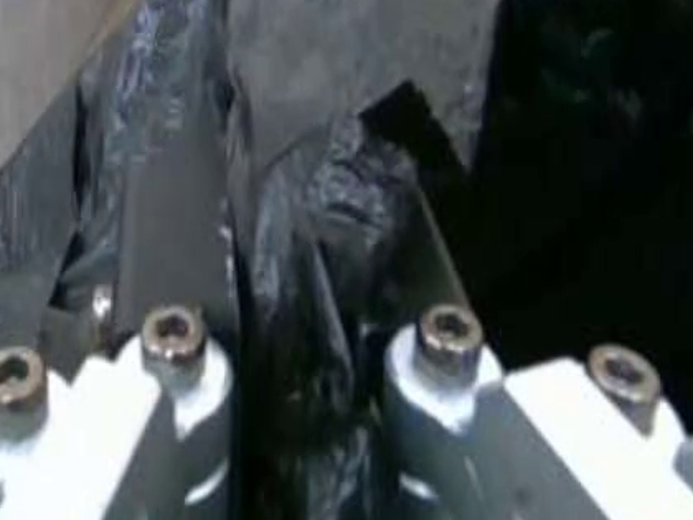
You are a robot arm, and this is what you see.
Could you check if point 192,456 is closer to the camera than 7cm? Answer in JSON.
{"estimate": false}
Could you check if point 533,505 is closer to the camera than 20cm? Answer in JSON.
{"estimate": true}
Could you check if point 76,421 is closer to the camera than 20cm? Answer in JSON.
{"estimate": true}
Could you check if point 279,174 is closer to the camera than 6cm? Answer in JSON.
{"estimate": false}
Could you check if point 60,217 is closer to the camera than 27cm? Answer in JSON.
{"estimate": true}
